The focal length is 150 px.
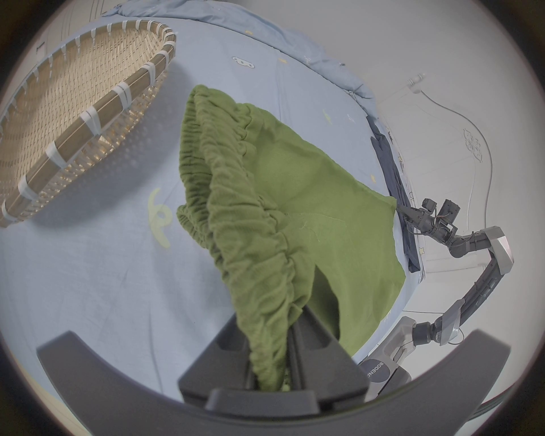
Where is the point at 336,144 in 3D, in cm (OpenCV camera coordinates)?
(15.1, -17.1, 30.3)

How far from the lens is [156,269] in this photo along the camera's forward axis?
99 mm

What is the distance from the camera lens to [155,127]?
11.7 cm

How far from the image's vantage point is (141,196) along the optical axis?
4.05 inches

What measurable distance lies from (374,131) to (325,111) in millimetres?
461

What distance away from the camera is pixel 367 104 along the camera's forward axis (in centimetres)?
61.4

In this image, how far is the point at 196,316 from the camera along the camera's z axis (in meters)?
0.106

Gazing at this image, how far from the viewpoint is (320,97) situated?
342 mm

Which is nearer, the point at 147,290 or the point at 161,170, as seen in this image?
the point at 147,290

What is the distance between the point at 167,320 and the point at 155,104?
228mm

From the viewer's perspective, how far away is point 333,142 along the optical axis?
0.298m

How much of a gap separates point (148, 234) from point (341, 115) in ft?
1.841

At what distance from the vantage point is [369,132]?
53.2 centimetres

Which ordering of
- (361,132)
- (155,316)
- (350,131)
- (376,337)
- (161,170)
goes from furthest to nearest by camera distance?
(361,132) → (350,131) → (376,337) → (161,170) → (155,316)

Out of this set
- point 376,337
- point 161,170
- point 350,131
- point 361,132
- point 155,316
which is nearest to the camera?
point 155,316

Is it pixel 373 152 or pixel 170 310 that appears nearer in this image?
pixel 170 310

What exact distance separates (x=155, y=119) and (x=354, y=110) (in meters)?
0.730

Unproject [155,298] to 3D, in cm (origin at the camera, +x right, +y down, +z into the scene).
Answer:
(-9.7, 6.7, 9.2)

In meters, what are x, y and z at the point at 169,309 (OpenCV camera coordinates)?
(-0.087, 0.078, 0.095)

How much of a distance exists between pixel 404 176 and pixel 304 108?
96.1 centimetres

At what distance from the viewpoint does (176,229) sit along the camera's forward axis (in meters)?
0.115

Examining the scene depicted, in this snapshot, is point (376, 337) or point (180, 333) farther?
point (376, 337)

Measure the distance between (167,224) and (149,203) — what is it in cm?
2.6
